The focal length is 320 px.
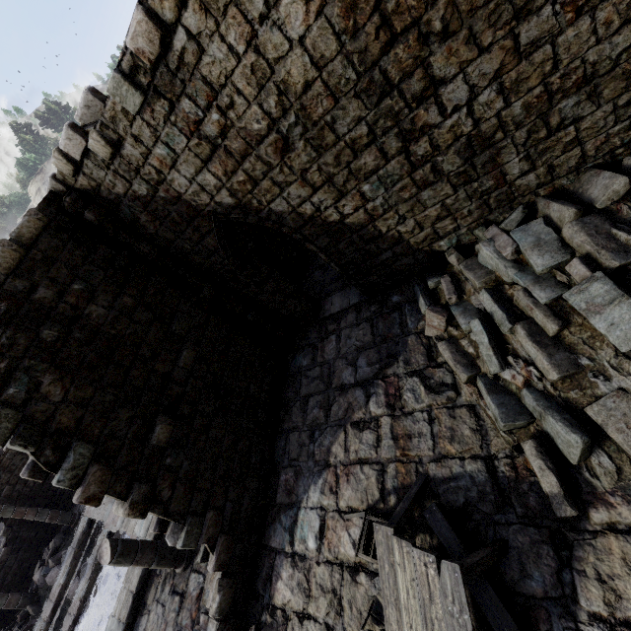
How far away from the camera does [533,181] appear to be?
5.30m

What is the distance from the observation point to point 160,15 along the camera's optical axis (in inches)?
160

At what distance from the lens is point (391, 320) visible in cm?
749

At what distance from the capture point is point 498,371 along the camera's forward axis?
15.9 ft

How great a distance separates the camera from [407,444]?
5.83 metres

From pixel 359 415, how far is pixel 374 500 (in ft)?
5.40

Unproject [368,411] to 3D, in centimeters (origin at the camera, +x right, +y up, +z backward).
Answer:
(114, -207, -680)

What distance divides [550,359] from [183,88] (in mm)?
6480

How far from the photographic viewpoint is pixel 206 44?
168 inches

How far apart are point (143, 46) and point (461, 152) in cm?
483

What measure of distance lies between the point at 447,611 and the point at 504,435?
2350 mm

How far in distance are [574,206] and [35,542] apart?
28.0m

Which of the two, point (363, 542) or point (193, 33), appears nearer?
point (193, 33)

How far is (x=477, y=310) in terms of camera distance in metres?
5.41

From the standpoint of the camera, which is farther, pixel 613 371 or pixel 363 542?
pixel 363 542

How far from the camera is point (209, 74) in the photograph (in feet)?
14.9

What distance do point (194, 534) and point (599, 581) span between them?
21.2 feet

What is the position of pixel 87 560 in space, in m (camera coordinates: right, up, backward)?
(-10.68, -11.47, -14.77)

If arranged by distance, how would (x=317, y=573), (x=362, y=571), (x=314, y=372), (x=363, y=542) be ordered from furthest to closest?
(x=314, y=372), (x=317, y=573), (x=362, y=571), (x=363, y=542)

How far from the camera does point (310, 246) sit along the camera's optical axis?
281 inches

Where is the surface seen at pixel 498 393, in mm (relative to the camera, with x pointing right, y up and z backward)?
(2772, -1188, -4781)

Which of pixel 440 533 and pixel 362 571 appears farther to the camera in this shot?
pixel 362 571

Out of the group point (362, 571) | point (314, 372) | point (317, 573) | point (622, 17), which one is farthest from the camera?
point (314, 372)
